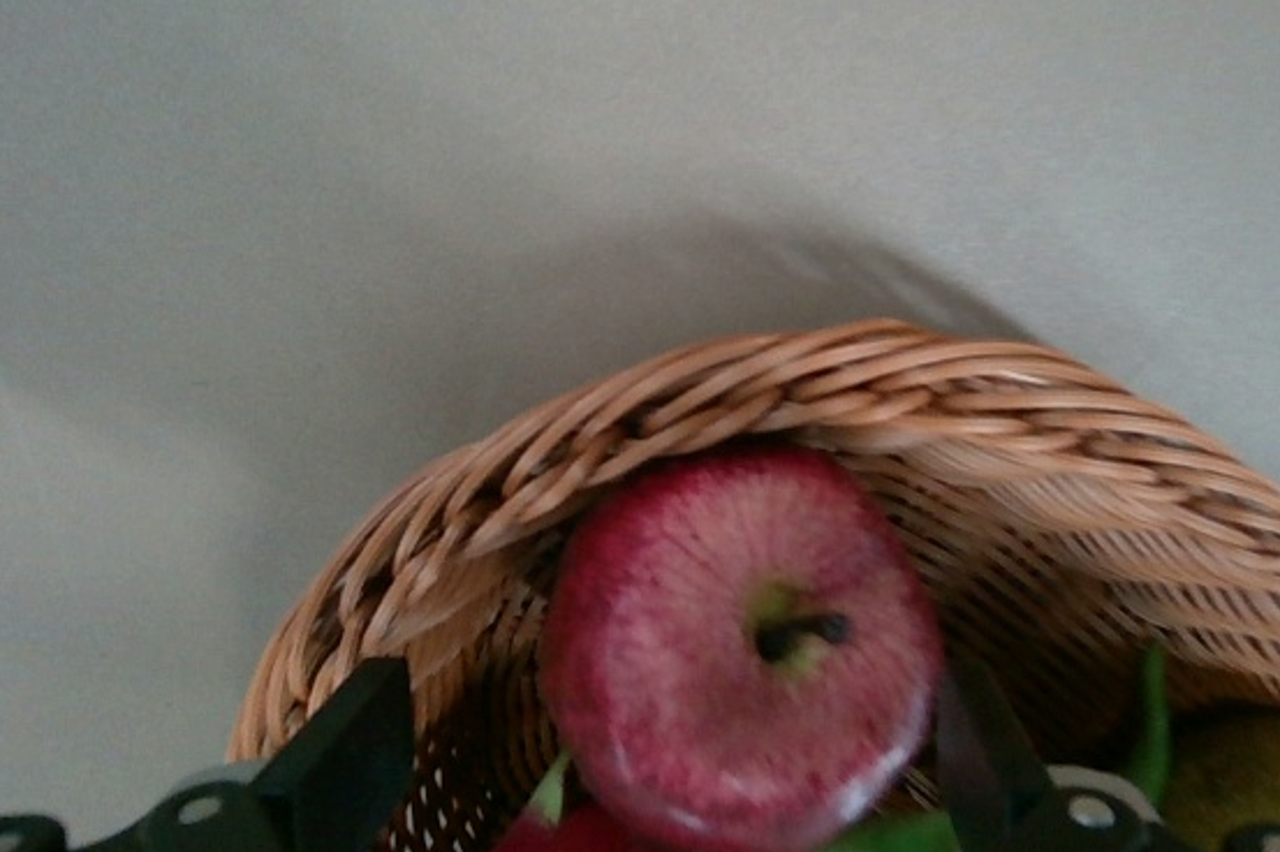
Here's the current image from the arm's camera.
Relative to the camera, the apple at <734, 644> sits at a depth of 15 centimetres.
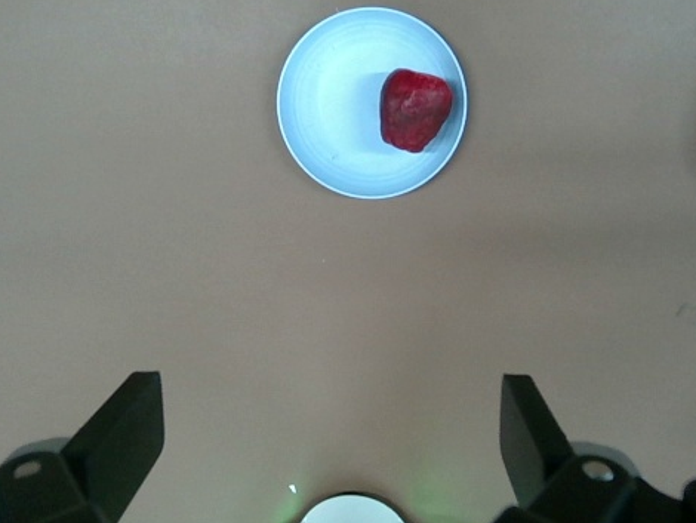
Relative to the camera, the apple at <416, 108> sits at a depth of 57 centimetres.
